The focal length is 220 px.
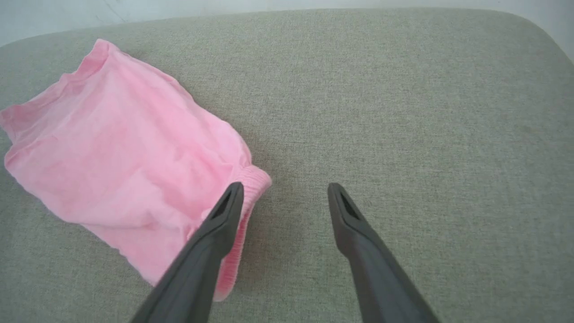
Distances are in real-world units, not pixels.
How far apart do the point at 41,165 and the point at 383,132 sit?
332 mm

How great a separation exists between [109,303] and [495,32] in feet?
1.707

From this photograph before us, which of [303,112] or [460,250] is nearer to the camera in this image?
[460,250]

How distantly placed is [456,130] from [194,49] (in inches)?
12.54

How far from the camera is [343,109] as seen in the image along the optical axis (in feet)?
0.725

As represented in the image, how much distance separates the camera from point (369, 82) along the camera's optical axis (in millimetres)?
237

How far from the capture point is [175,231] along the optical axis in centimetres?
16.5

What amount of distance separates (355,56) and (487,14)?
0.233 meters

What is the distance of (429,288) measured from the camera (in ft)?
0.504

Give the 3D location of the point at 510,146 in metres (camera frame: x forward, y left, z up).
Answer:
(0.194, -0.206, 0.013)

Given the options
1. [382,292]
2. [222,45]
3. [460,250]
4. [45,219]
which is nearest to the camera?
[382,292]

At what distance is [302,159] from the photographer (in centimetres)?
20.0

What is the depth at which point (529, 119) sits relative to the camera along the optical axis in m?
0.208

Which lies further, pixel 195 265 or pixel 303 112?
pixel 303 112

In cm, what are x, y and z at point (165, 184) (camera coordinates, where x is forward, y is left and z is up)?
(18.0, 9.8, -1.9)

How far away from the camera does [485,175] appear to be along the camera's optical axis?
183 mm

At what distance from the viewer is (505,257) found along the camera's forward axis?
157 mm

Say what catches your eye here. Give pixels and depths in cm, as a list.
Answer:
- garment (121,157): 20.2 cm
